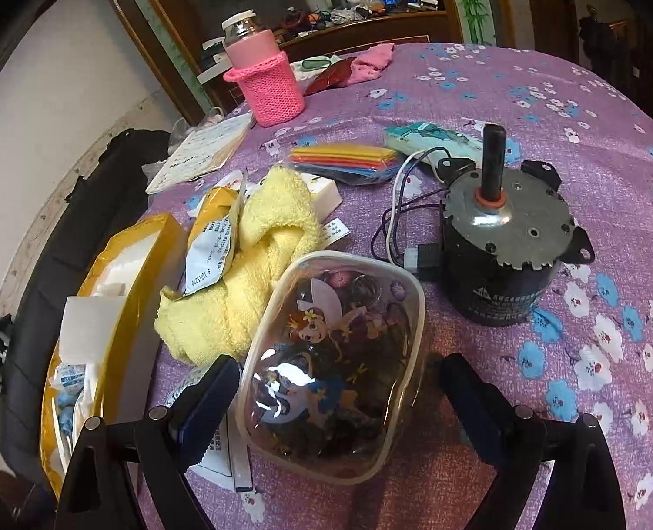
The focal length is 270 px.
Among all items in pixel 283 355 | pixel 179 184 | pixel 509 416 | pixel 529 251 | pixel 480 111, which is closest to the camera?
pixel 509 416

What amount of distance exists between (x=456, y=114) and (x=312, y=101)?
0.740ft

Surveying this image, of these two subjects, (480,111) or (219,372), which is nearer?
(219,372)

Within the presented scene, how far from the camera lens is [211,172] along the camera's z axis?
1.045ft

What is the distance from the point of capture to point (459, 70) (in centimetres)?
30.2

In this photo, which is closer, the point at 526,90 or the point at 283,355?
the point at 283,355

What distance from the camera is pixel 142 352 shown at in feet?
0.58

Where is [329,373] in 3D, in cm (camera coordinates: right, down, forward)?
(0.1, 4.6, 10.7)

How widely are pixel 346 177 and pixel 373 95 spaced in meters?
0.19

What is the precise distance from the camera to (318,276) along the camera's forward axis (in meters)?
0.13

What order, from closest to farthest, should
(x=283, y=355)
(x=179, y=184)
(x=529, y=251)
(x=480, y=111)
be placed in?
(x=529, y=251) < (x=283, y=355) < (x=480, y=111) < (x=179, y=184)

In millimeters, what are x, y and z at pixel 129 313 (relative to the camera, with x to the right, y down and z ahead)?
(-163, 37, 176)

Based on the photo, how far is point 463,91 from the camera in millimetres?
249

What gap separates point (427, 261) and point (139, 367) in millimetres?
226

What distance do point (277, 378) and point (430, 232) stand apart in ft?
0.39

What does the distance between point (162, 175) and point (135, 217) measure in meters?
0.87

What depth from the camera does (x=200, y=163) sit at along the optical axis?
0.35 metres

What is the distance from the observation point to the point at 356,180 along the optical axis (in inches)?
7.75

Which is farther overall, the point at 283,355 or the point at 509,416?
the point at 283,355

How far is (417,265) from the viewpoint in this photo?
0.14 meters

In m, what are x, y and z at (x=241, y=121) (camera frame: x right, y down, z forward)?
(-0.148, -0.249, 0.398)

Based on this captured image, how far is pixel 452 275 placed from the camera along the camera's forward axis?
11.5cm
